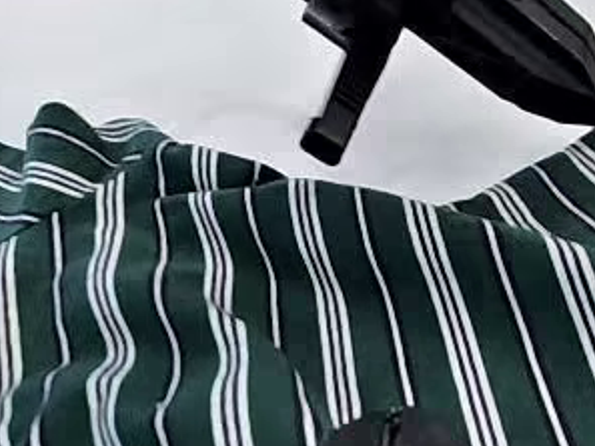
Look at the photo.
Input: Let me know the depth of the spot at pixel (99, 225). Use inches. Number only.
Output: 8.5
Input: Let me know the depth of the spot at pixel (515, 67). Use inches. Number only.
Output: 7.3
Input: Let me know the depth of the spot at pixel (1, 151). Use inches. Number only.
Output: 10.9
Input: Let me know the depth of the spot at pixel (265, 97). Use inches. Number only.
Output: 10.9
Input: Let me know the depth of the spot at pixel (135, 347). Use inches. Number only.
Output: 6.6
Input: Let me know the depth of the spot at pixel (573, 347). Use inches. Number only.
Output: 5.8
